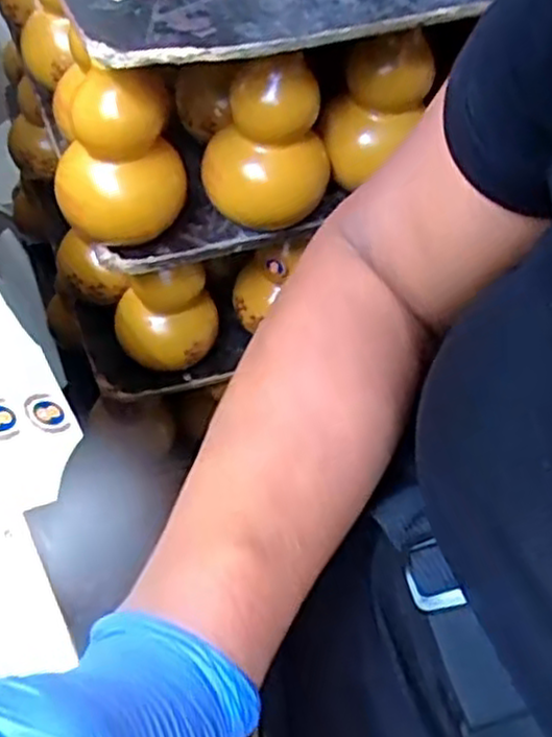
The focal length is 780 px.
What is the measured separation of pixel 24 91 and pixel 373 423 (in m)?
0.719

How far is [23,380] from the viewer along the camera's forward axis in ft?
1.333

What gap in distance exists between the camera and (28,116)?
882 mm

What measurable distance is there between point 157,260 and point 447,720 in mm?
422

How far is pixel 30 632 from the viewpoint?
323 mm

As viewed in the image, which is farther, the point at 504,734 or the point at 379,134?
the point at 379,134

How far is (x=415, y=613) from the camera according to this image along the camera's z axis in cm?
30.3

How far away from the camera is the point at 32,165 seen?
90.4 cm

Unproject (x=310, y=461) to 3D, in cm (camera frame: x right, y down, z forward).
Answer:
(1.2, 3.4, 29.7)

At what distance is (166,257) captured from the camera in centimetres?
62.5

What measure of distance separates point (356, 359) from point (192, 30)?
28.4 cm

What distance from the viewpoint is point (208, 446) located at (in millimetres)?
311

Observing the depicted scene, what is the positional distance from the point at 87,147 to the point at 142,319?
21.6cm

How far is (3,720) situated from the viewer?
6.85 inches

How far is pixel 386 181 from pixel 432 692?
19.9 centimetres

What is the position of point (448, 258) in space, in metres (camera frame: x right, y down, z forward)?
(0.064, -0.042, 0.300)

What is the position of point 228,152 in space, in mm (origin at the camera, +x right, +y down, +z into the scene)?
(-39, -173, 617)

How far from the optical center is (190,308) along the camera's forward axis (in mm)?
733

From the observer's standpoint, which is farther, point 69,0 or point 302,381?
point 69,0

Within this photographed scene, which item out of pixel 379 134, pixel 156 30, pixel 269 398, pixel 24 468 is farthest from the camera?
pixel 379 134

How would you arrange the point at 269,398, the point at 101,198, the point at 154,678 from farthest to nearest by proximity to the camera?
the point at 101,198, the point at 269,398, the point at 154,678

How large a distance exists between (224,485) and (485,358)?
0.104 m
